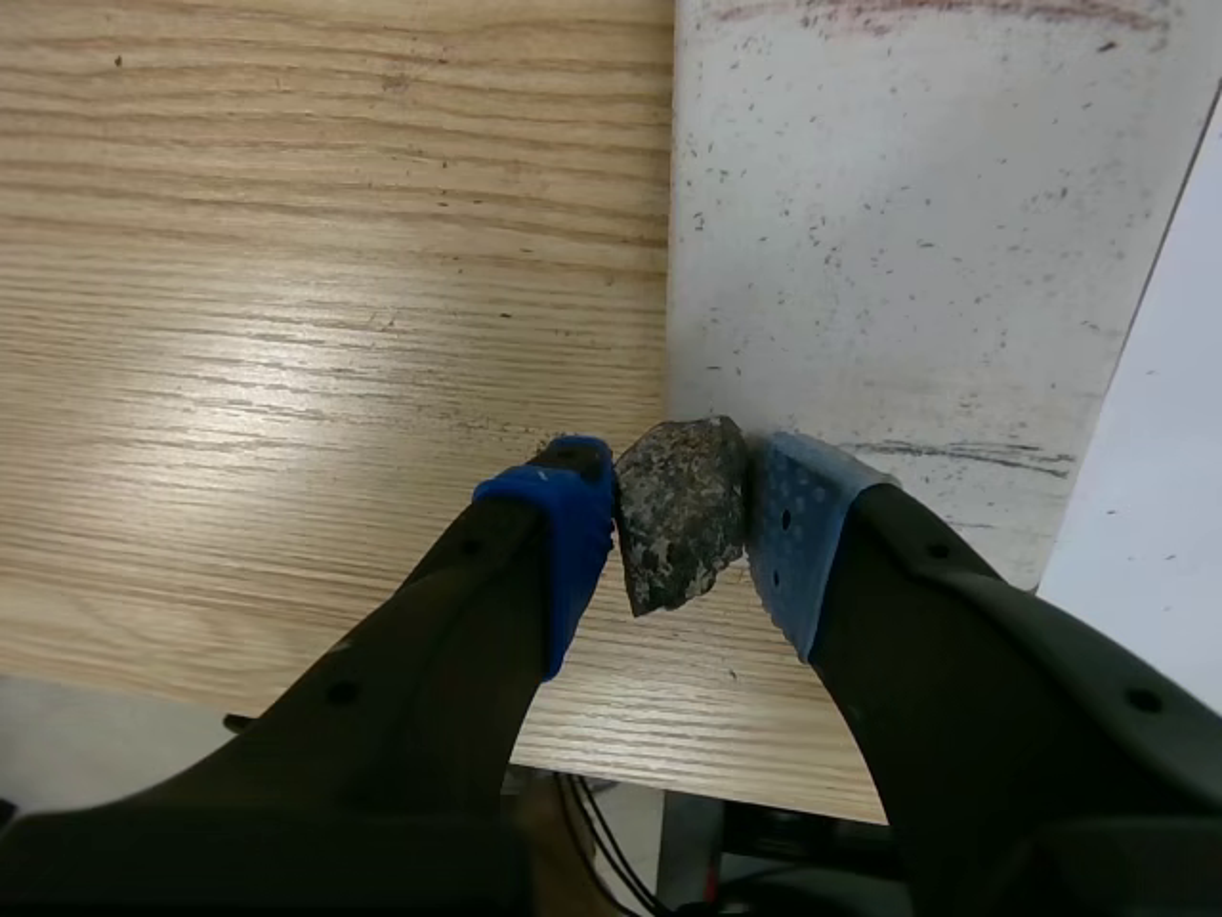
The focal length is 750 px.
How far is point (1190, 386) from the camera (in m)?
0.109
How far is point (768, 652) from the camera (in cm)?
15.1
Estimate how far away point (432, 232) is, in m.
0.118
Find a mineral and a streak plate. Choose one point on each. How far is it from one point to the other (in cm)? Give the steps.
Mineral: at (671, 503), depth ≈ 12.5 cm
Streak plate: at (896, 228), depth ≈ 9.4 cm
Gap across the image ≈ 4.4 cm
Depth gap = 12.5 - 9.4 = 3.1 cm
Straight-line distance = √(gap across the image² + depth gap²) = √(4.4² + 3.1²) = 5.4 cm
